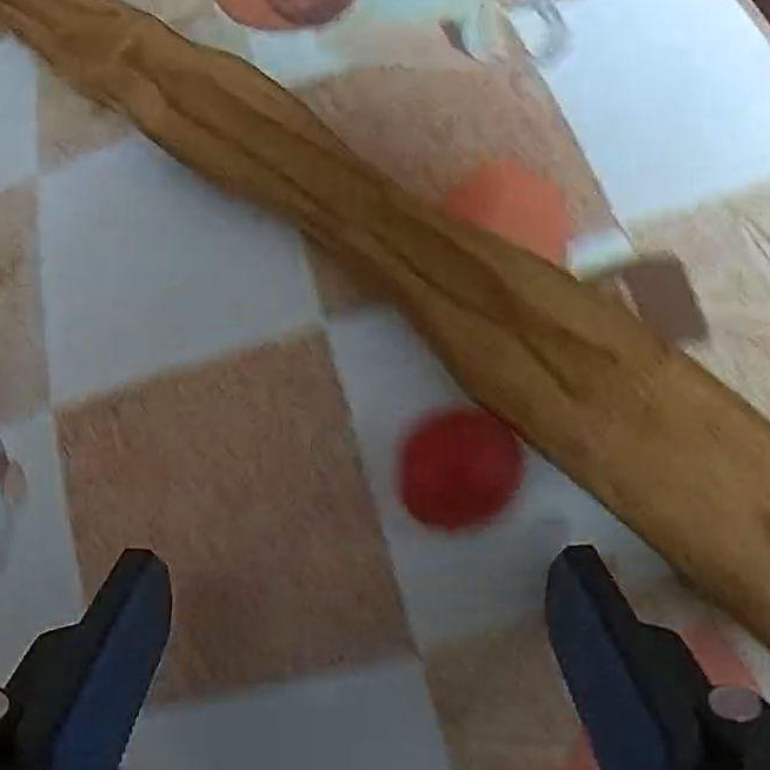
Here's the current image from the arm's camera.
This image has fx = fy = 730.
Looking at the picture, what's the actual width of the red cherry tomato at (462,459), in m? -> My estimate is 0.02 m.
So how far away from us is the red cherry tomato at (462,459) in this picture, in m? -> I'd say 0.13 m.
